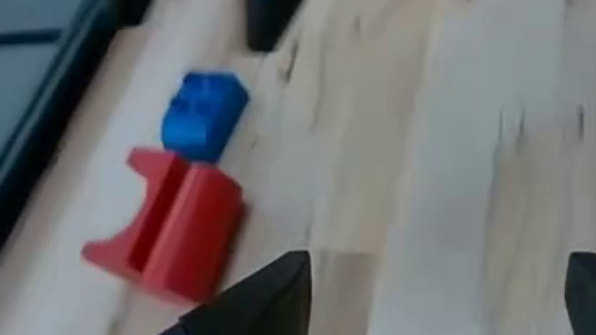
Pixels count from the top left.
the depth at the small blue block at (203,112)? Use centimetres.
Approx. 31.3cm.
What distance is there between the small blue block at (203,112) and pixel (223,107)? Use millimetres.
Approx. 12mm.
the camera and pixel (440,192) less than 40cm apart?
Yep.
